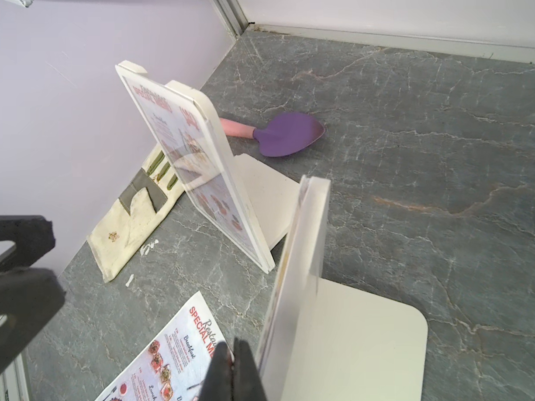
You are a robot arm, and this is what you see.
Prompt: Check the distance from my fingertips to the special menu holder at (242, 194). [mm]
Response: 166 millimetres

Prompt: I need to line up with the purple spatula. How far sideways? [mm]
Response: right 85 millimetres

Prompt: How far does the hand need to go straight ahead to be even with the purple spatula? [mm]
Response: 342 millimetres

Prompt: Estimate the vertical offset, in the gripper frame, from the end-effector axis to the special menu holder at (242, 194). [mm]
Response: down 26 millimetres

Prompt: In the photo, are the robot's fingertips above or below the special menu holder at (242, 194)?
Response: below

